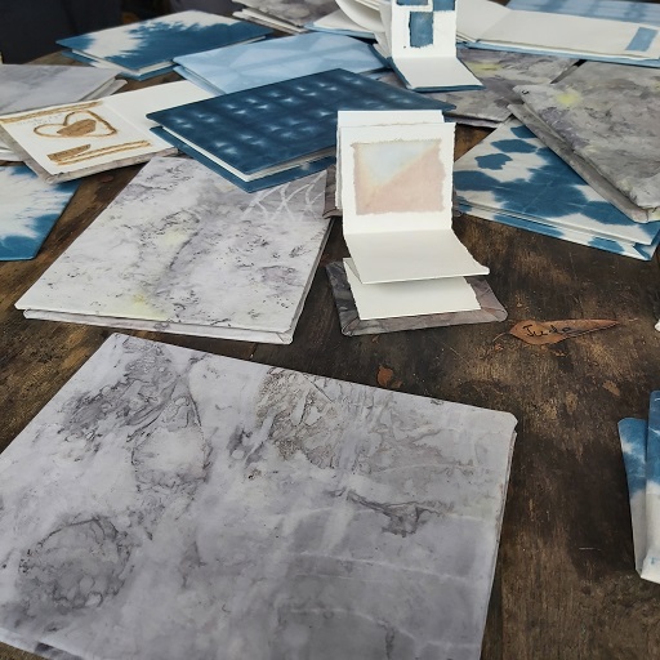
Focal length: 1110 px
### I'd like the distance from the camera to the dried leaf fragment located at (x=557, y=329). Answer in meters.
That's 0.666 meters.

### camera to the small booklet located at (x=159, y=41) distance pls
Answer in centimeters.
101.5 centimeters.

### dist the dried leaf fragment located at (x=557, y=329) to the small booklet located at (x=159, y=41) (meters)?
Just about 0.526 meters.

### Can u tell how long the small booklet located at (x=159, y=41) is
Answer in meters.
Maybe 0.185 meters.

